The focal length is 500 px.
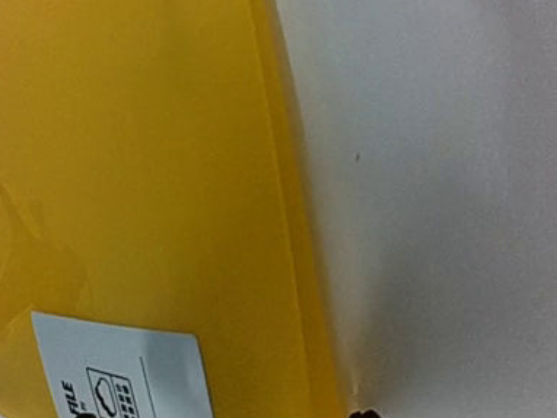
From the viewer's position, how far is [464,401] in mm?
93

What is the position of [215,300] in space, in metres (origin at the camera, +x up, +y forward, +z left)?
(-0.021, 0.115, 0.015)

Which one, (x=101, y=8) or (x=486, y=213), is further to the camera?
(x=101, y=8)

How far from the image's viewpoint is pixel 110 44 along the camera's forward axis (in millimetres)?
119

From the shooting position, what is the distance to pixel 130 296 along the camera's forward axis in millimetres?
131

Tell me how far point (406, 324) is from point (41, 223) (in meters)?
0.116

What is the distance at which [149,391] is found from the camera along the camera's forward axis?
133 millimetres

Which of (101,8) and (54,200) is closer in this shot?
(101,8)

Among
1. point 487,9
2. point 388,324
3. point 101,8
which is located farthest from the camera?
point 101,8

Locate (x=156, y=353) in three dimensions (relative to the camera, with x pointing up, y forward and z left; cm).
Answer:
(-3.9, 12.8, 3.2)

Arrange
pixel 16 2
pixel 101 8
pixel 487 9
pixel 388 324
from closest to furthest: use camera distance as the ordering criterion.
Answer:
pixel 487 9
pixel 388 324
pixel 101 8
pixel 16 2

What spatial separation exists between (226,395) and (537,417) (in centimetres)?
7.1

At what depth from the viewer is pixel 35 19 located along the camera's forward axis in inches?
5.29

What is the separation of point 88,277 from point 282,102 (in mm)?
82

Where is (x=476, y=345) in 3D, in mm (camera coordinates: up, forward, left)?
(-26, 89, -38)

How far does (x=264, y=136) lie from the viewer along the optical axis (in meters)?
0.101

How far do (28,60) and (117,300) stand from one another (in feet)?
0.263

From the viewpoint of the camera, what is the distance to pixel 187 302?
0.120m

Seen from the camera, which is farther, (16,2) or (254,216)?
(16,2)

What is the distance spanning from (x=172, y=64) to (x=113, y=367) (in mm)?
90

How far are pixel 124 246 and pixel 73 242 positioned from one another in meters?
0.024

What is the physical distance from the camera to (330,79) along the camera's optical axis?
0.091m

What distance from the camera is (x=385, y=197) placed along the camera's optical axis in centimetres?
9.2
